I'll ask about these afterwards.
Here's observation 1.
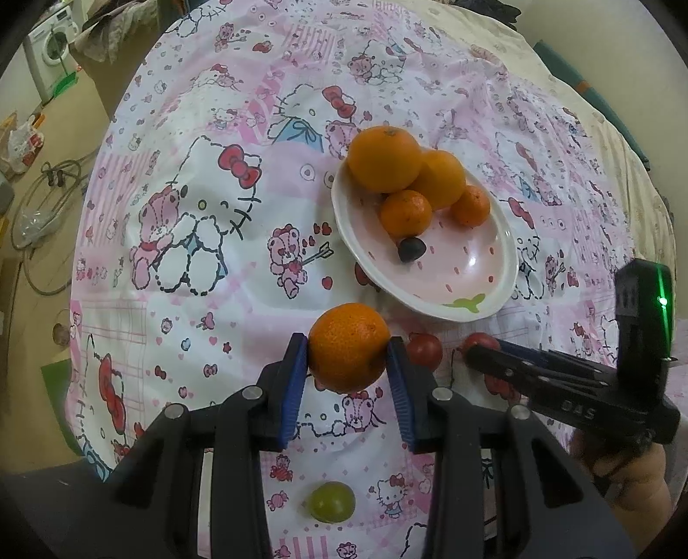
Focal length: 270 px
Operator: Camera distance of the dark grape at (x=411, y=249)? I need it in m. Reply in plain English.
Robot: In camera coordinates, the dark grape at (x=411, y=249) has a depth of 0.213 meters.
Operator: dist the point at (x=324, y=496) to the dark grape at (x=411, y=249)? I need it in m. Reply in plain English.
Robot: The 3D distance between the point at (x=324, y=496) and the dark grape at (x=411, y=249) comes to 0.195 meters.
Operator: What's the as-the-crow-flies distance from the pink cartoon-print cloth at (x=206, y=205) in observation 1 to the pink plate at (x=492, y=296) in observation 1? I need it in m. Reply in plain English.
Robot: As the crow flies, the pink cartoon-print cloth at (x=206, y=205) in observation 1 to the pink plate at (x=492, y=296) in observation 1 is 0.251 meters.
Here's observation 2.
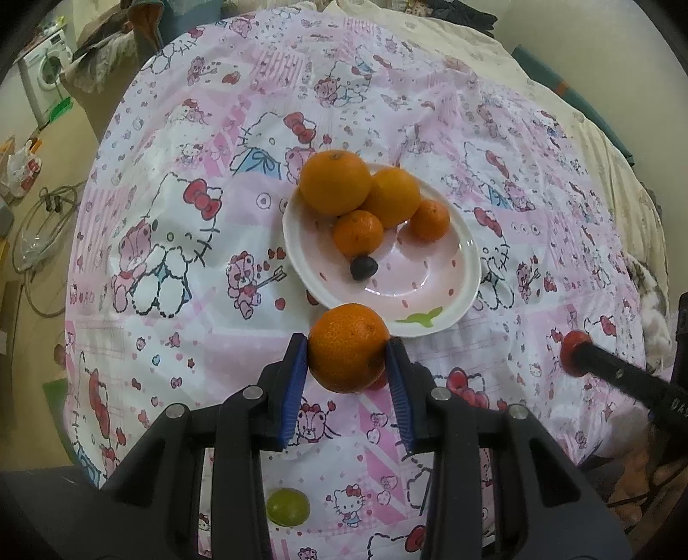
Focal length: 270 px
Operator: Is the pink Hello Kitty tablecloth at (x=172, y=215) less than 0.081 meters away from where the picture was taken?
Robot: no
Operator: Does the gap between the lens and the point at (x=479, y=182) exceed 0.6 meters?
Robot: no
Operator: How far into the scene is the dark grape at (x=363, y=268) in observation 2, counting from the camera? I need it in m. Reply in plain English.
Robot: The dark grape at (x=363, y=268) in observation 2 has a depth from the camera of 0.224 meters.
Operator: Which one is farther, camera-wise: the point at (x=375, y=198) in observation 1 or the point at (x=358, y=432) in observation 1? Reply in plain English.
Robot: Comparing the point at (x=375, y=198) in observation 1 with the point at (x=358, y=432) in observation 1, the object at greater depth is the point at (x=375, y=198) in observation 1.
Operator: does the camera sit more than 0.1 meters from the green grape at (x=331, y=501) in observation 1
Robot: yes
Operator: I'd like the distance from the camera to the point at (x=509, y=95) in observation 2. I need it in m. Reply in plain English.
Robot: The point at (x=509, y=95) in observation 2 has a depth from the camera of 0.599 meters.
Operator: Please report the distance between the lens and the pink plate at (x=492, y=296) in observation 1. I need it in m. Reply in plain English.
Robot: The image puts the pink plate at (x=492, y=296) in observation 1 at a depth of 0.215 meters.
